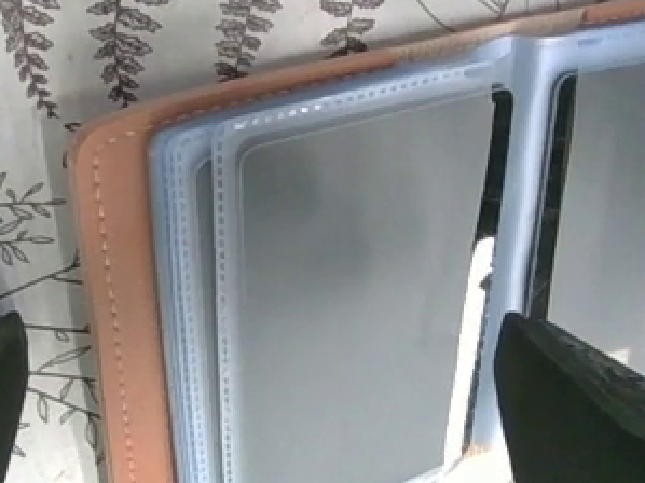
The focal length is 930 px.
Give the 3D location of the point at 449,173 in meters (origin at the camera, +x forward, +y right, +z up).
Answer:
(0.168, 0.023, 0.012)

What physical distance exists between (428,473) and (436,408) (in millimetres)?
18

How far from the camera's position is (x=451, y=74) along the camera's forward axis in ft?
0.525

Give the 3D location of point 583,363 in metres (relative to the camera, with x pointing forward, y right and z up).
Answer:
(0.120, 0.033, -0.015)

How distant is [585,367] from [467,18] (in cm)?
7.4

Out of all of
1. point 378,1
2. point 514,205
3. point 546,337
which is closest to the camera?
point 546,337

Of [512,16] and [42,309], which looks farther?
[512,16]

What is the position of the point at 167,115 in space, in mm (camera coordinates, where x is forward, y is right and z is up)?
(142, -24, 19)

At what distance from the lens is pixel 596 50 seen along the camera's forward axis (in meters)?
0.174

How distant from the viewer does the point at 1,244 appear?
14.1 cm

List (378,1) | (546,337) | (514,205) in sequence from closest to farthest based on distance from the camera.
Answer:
(546,337) < (378,1) < (514,205)

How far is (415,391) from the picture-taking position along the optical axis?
7.41 inches

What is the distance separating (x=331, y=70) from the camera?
154mm

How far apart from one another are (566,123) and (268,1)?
0.214 feet

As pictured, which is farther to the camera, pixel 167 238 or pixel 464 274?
pixel 464 274

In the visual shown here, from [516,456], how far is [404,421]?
5.2 cm

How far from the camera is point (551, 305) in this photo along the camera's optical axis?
0.198m

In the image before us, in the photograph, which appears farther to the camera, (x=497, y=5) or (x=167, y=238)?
(x=497, y=5)

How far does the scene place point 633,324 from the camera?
216mm

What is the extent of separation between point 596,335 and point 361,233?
0.245 feet

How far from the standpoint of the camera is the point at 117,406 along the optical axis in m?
0.161

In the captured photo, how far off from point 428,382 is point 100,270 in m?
0.075

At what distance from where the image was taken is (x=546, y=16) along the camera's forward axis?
173 mm
